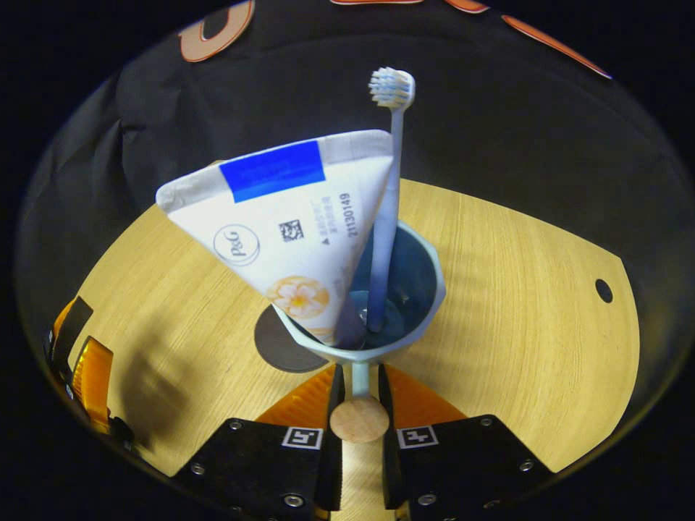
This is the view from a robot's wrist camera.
When the desktop at (528, 304) and point (341, 436) are compared by distance to the camera, the closer is point (341, 436).
From the look of it, point (394, 391) is 9 cm from the camera.
The picture puts the dark round coaster at (275, 344) at a depth of 19 cm.
The distance between the camera and point (305, 369) comes out to 17 cm.
